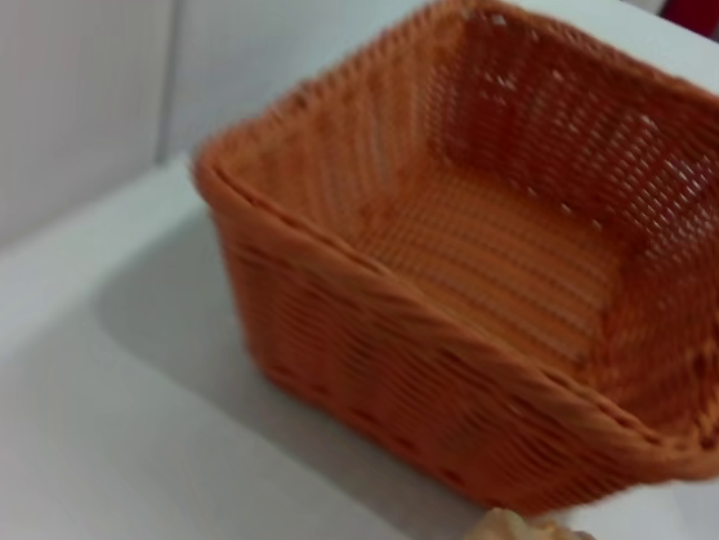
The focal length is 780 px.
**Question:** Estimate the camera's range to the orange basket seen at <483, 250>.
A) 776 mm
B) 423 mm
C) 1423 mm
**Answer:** B

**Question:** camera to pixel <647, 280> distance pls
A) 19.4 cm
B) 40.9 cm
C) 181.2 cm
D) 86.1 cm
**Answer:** B

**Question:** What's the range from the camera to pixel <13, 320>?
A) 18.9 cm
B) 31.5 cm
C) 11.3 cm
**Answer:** B

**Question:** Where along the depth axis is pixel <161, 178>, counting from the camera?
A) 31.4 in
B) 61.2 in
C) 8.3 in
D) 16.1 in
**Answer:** D

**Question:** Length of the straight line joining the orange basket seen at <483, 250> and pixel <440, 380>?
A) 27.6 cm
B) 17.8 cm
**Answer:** B

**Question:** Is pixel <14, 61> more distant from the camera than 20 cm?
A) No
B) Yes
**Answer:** B

